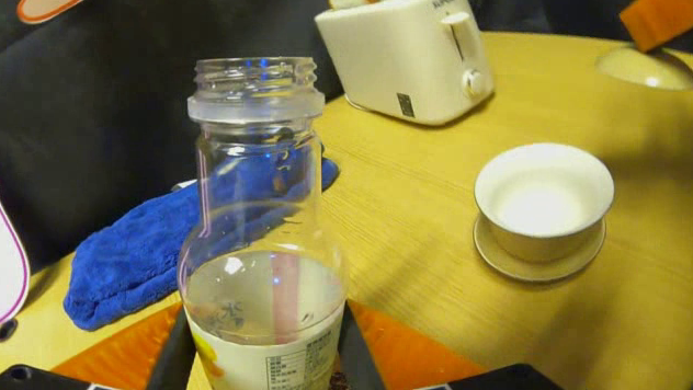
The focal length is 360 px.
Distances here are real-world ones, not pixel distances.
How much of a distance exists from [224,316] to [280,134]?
0.065m

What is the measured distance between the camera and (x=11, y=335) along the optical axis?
0.261 metres

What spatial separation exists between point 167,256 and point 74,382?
0.791 ft

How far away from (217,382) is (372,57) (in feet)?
1.171

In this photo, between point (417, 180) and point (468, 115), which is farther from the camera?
point (468, 115)

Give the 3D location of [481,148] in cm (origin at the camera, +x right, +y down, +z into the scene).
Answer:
(13.5, -4.7, 32.6)

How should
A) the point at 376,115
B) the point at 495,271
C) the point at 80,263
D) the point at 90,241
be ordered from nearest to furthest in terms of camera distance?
1. the point at 495,271
2. the point at 80,263
3. the point at 90,241
4. the point at 376,115

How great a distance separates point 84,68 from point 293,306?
0.431 metres

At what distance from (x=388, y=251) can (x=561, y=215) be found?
0.126m

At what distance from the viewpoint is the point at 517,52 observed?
53.0cm

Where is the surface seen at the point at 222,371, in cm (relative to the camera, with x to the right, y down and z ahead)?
(-4.1, 7.6, 10.9)

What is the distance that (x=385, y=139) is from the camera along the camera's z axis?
0.400m

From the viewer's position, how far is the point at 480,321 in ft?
0.593

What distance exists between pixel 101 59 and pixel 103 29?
0.046m

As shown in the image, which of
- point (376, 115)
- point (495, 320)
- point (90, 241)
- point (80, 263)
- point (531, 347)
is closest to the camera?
point (531, 347)

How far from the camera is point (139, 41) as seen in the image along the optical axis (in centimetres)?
34.4

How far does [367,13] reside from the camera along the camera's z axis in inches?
12.13

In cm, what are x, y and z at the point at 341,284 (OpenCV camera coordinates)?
(-0.1, 3.4, 11.5)

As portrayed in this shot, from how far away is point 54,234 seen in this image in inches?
15.38

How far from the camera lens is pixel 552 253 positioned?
0.170 meters

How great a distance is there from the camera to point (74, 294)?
24.9 centimetres

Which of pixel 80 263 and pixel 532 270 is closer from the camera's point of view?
pixel 532 270

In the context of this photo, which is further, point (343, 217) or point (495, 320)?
point (343, 217)
